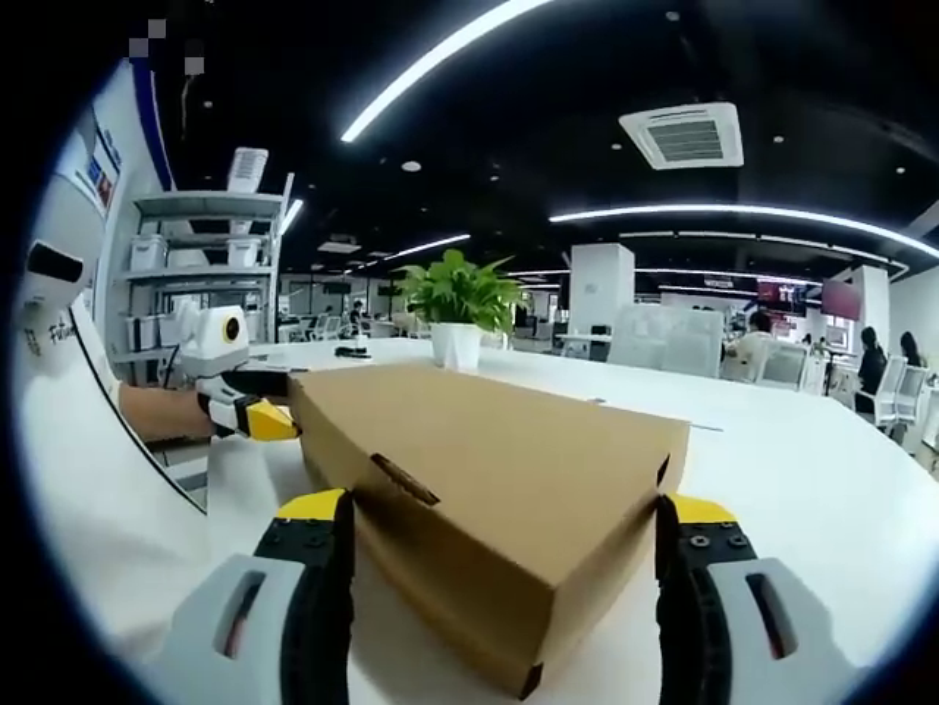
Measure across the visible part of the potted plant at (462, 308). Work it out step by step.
Actual size ≈ 27.6 cm
Edge pixels: (427, 322), (518, 288)
Apparent size = √((518 − 427)² + (322 − 288)²) = 97 px
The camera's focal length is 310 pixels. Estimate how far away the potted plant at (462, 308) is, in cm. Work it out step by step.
Depth = focal length × actual size ÷ apparent size = 310 × 27.6 ÷ 97 = 88.2 cm
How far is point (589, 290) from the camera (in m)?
5.48
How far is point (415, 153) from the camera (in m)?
2.68
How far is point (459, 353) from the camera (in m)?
0.87
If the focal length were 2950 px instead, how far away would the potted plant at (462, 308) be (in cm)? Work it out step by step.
Depth = focal length × actual size ÷ apparent size = 2950 × 27.6 ÷ 97 = 839.4 cm
